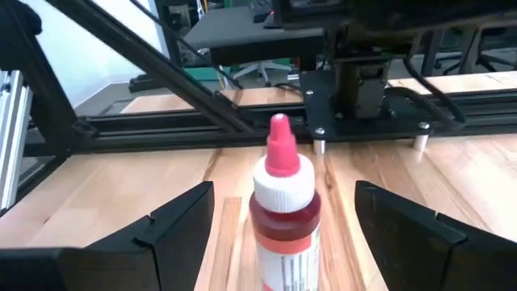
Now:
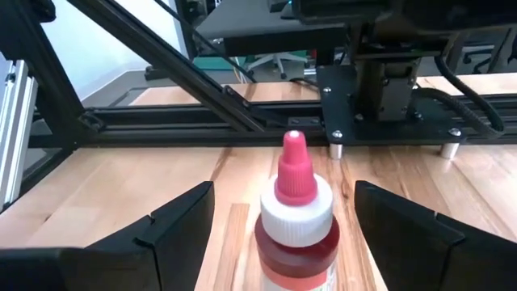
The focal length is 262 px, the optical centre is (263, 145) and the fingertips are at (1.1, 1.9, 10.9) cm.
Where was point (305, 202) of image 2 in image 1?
[291, 173]
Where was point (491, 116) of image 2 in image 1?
[454, 111]
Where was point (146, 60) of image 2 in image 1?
[140, 68]
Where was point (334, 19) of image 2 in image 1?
[309, 25]
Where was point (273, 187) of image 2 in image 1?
[264, 163]
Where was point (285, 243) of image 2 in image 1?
[275, 210]
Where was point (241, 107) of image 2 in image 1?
[230, 109]
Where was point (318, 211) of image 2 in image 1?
[302, 181]
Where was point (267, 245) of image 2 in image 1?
[260, 215]
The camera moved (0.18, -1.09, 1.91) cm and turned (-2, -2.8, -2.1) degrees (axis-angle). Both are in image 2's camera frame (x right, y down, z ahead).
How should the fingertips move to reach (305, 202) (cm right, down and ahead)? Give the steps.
In image 1: (291, 173)
Lens distortion: small
With the camera's turn undone = (291, 173) rotated by (2, 2.8, 2.1) degrees = (303, 165)
Parallax in y = 165 - 202 = -37 px
Pixels from centre = 165 - 145 = 20 px
Depth = (focal length * move down - pixels from centre * move ahead) / parallax = (262 * (-1.09) - 20 * 1.91) / (-37) = (-285.58 - 38.2) / (-37) = -323.78 / (-37) = 8.8 cm
Right of the camera = (x - centre x) * depth / focal length = (305 - 263) * 8.8 / 262 = 1.4 cm
Down from the camera = (y - centre y) * depth / focal length = (202 - 145) * 8.8 / 262 = 1.9 cm
Offset = (right, down, depth) - fingertips = (1.4, 1.9, 8.8) - (1.1, 1.9, 10.9) = (0.3, 0.0, -2.1) cm
Between the fingers? yes
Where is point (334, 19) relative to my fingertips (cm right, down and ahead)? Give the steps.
In image 1: (309, 25)
Lens distortion: small
With the camera's turn undone = (309, 25) rotated by (2, 2.8, 2.1) degrees = (328, 14)
Parallax in x = 328 - 334 = -6 px, too small to triangulate
Depth by eye: about 9.4 cm
Right of the camera = (x - centre x) * depth / focal length = (334 - 263) * 9.4 / 262 = 2.5 cm
Down from the camera = (y - centre y) * depth / focal length = (19 - 145) * 9.4 / 262 = -4.5 cm
Offset = (right, down, depth) - fingertips = (2.5, -4.5, 9.4) - (1.1, 1.9, 10.9) = (1.4, -6.4, -1.5) cm
Between the fingers? no
